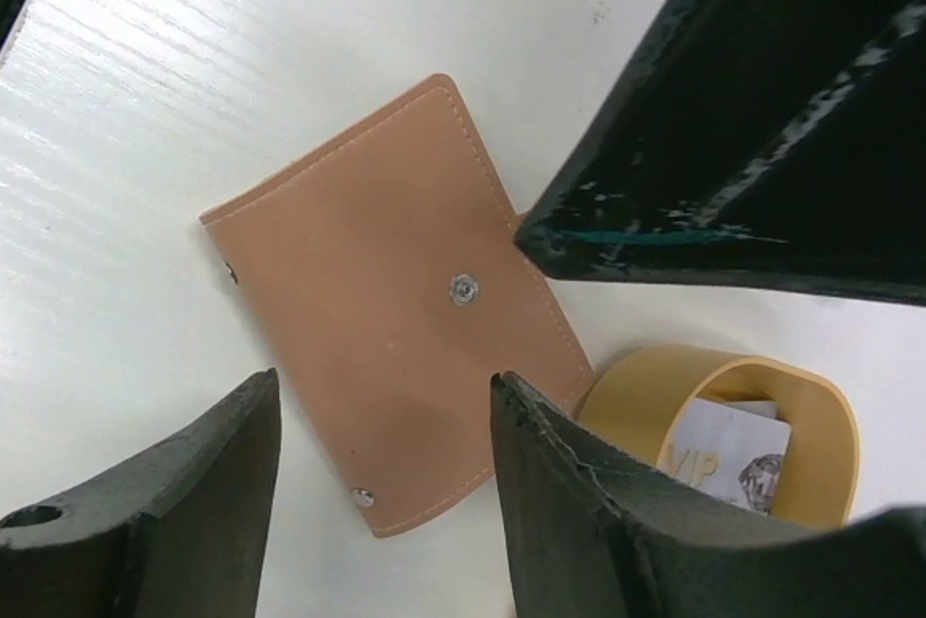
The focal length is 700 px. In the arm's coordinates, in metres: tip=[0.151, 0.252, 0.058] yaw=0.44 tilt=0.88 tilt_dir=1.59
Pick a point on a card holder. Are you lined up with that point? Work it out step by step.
Card holder: at (397, 296)
Where the gripper would land, going straight down: (332, 360)
Error right in the image ≈ 0.018 m
Error up in the image ≈ 0.016 m
Image right, in the arm's axes = (cos(yaw), sin(yaw)) = (cos(0.44), sin(0.44)) = (0.905, 0.426)
Image up, in the arm's axes = (-sin(yaw), cos(yaw)) = (-0.426, 0.905)
Move = error right × image right + error up × image up = 0.018 × (0.905, 0.426) + 0.016 × (-0.426, 0.905) = (0.009, 0.022) m
Target = tip + move = (0.151, 0.252) + (0.009, 0.022) = (0.160, 0.274) m
Length of the move = √(0.009² + 0.022²) = 0.024 m
Lined up (within 0.02 m)? 0.024 ≥ 0.02, so no
